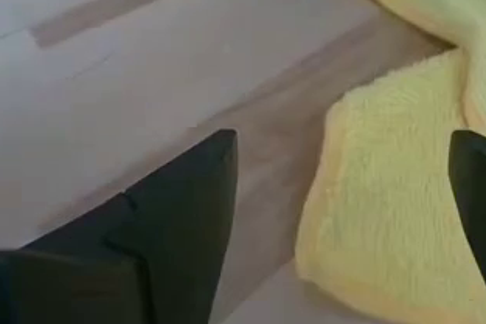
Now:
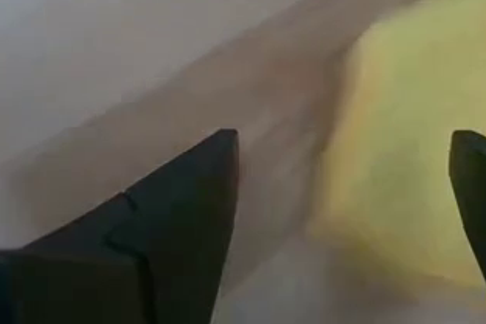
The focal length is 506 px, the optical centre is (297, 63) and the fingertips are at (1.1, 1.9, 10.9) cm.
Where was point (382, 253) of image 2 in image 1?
[349, 291]
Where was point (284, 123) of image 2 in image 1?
[269, 180]
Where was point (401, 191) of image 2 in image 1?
[368, 239]
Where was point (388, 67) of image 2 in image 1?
[360, 127]
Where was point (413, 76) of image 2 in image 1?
[379, 141]
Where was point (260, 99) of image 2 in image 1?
[249, 160]
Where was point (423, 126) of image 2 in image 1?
[387, 182]
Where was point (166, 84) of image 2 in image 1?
[174, 145]
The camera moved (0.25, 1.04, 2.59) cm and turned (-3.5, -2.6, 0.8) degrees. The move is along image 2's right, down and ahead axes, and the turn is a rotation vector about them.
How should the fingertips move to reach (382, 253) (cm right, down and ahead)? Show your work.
Same point in image 1: (349, 291)
Lens distortion: small
With the camera's turn undone = (349, 291) rotated by (3.5, 2.6, -0.8) degrees = (374, 255)
Parallax in x = 374 - 382 = -8 px, too small to triangulate
Depth by eye ≈ 10.9 cm
Right of the camera = (x - centre x) · depth / focal length = (382 - 297) · 10.9 / 506 = 1.8 cm
Down from the camera = (y - centre y) · depth / focal length = (253 - 63) · 10.9 / 506 = 4.1 cm
Offset = (right, down, depth) - fingertips = (1.8, 4.1, 10.9) - (1.1, 1.9, 10.9) = (0.7, 2.2, 0.0) cm
Between the fingers? no
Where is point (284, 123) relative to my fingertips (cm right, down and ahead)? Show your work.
Same point in image 1: (269, 180)
Lens distortion: small
With the camera's turn undone = (269, 180) rotated by (3.5, 2.6, -0.8) degrees = (294, 148)
Parallax in y = 148 - 123 = 25 px
Pixels from centre = 148 - 63 = 85 px
Depth = (focal length · move down - pixels from centre · move ahead) / parallax = (506 · 1.04 - 85 · 2.59) / 25 = (526.24 - 220.15) / 25 = 306.09 / 25 = 12.2 cm
Right of the camera = (x - centre x) · depth / focal length = (284 - 297) · 12.2 / 506 = -0.3 cm
Down from the camera = (y - centre y) · depth / focal length = (123 - 63) · 12.2 / 506 = 1.4 cm
Offset = (right, down, depth) - fingertips = (-0.3, 1.4, 12.2) - (1.1, 1.9, 10.9) = (-1.4, -0.5, 1.3) cm
Between the fingers? maybe
